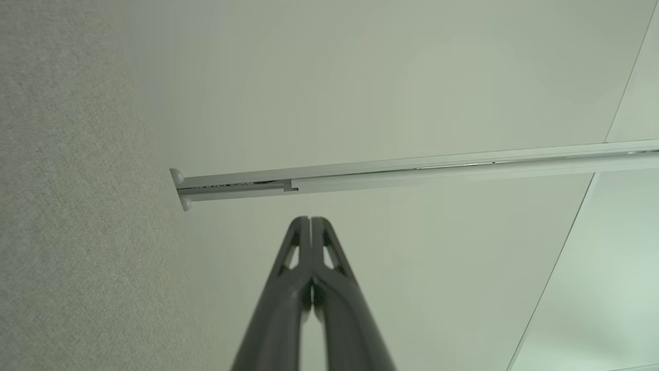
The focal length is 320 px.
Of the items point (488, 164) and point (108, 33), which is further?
point (488, 164)

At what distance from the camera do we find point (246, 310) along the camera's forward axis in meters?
0.958

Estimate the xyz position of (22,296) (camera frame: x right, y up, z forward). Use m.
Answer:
(-0.160, -0.058, 0.155)

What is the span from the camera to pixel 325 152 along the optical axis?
2.497 feet

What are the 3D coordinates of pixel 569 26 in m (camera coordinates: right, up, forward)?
(0.479, 0.316, 0.653)

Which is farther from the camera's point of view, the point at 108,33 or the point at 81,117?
the point at 108,33

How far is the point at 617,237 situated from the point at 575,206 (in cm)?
20.8

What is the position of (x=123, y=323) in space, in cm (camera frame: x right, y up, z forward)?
(-16.0, -10.8, 23.8)

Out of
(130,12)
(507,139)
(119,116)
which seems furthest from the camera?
(507,139)

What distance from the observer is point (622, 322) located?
1.097 m

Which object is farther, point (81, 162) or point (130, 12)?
point (130, 12)

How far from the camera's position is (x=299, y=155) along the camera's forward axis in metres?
0.757

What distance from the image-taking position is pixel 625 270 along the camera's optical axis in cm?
98.6

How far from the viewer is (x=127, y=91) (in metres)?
0.307

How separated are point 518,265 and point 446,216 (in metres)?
0.316

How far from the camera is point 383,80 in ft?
2.280

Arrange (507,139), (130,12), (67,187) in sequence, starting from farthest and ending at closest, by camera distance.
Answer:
(507,139) > (130,12) > (67,187)

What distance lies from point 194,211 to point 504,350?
1.182 metres

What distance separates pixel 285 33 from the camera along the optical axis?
63.7cm

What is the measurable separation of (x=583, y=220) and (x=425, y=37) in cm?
67.6

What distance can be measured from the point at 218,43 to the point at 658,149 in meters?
1.050

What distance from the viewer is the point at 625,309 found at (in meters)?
1.067

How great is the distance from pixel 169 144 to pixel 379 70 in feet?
1.598
